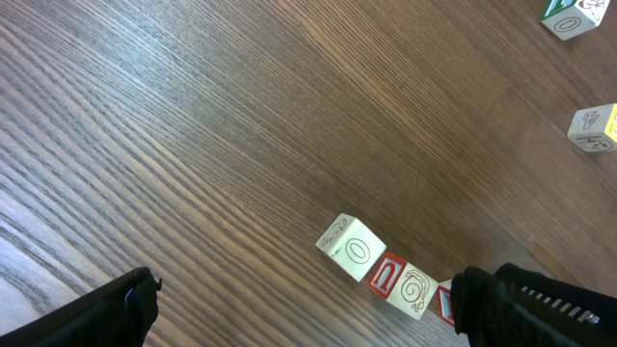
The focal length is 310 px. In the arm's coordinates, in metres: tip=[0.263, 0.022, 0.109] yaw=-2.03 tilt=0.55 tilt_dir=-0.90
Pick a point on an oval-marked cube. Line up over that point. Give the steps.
Oval-marked cube: at (573, 15)
Where the gripper would land: (262, 229)
Gap right in the image: about 0.255 m
Gap up in the image: about 0.175 m
Image right, in the arm's axes = (cos(yaw), sin(yaw)) = (cos(-2.03), sin(-2.03)) = (-0.443, -0.896)
Image up, in the arm's axes = (-sin(yaw), cos(yaw)) = (0.896, -0.443)
Move = gap right * image right + gap up * image up = 0.255 * (-0.443, -0.896) + 0.175 * (0.896, -0.443) = (0.044, -0.306) m
Goal = tip + move = (0.263, 0.022) + (0.044, -0.306) = (0.307, -0.284) m
Length of the move = sqrt(0.044^2 + (-0.306)^2) = 0.309 m
Lined up before moving (within 0.02 m)? 0.309 >= 0.02, so no
